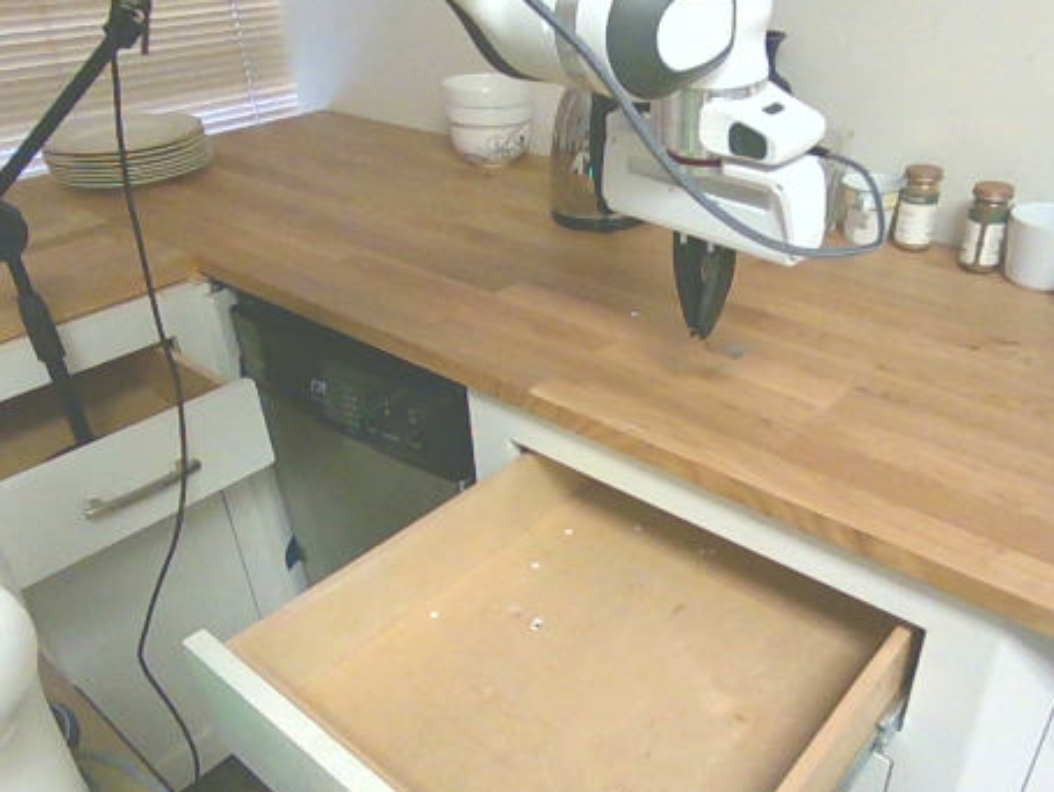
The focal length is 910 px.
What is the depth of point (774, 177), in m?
0.647
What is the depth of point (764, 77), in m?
0.654
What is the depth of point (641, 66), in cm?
56.0
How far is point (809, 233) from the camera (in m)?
0.668
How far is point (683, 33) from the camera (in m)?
0.561
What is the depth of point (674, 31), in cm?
55.6
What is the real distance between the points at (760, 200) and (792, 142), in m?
0.055
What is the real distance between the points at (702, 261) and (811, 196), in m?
0.119
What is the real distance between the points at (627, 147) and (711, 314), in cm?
15.4
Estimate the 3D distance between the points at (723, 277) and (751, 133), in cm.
14.3
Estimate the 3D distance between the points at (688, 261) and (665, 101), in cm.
14.3
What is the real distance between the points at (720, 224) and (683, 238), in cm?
4.9
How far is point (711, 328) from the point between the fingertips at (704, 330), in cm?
1.3
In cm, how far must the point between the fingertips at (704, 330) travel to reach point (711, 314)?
2.8
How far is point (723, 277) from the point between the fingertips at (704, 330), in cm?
6.1
